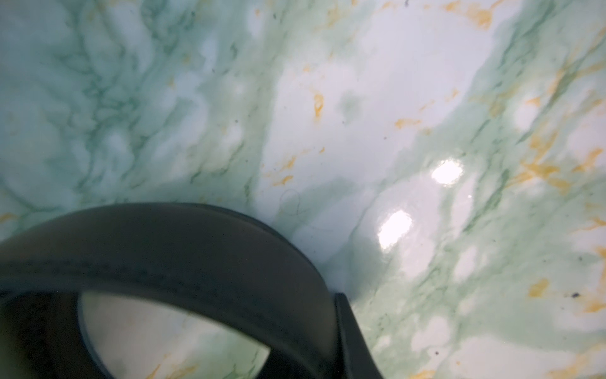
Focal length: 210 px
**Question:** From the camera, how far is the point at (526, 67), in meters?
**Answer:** roughly 0.08 meters

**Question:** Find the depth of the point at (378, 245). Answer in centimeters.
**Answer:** roughly 9 centimeters

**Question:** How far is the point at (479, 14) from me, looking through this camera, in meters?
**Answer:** roughly 0.07 meters

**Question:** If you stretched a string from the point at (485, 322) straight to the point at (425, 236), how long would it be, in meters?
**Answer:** roughly 0.05 meters

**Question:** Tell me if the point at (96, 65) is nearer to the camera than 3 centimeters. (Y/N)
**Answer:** N

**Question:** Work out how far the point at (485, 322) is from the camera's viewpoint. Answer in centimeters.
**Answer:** roughly 10 centimeters

